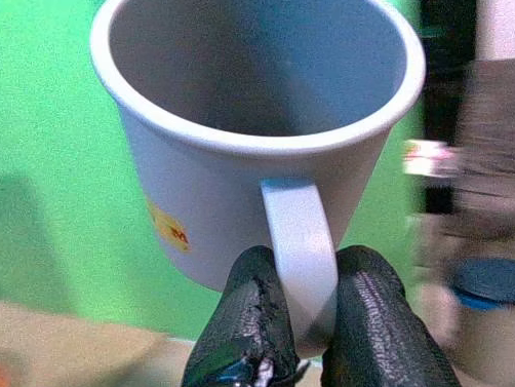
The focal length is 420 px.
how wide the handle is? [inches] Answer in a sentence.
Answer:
The handle has a width of 0.4 inches.
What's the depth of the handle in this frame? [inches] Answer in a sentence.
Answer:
Measured from the camera, the handle is 3.1 inches away.
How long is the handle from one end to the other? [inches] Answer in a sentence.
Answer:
A ruler laid along the handle would read about 1.4 inches.
